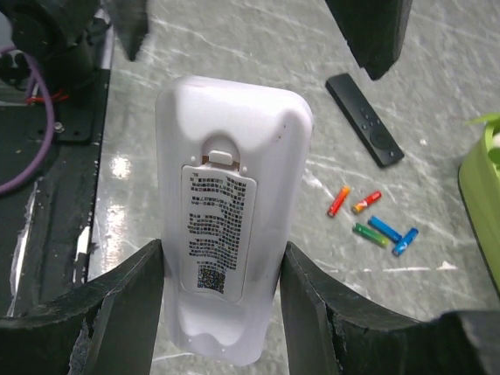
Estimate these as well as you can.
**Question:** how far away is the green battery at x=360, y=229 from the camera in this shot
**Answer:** About 0.409 meters.

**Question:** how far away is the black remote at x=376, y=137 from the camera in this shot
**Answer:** About 0.459 meters.

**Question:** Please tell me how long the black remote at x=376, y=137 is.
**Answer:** It's 0.150 meters long.

